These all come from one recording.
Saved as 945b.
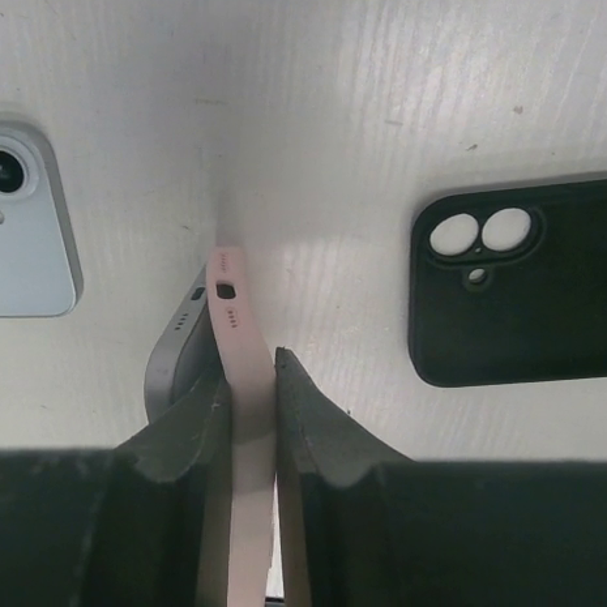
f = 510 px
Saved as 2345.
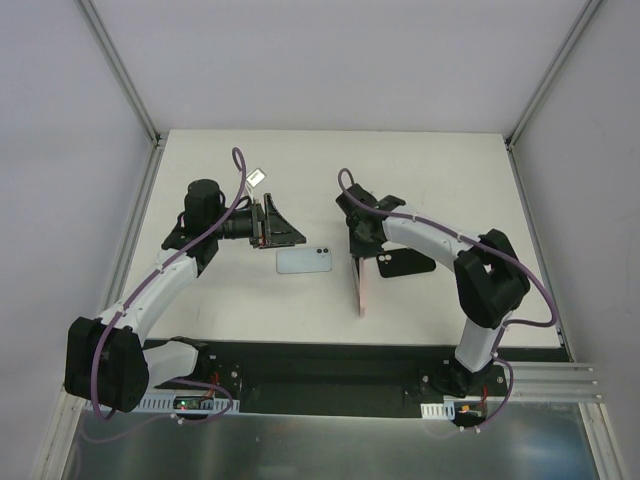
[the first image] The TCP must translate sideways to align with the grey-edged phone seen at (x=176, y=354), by 2cm left.
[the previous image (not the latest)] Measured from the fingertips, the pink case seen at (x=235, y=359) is 3cm away.
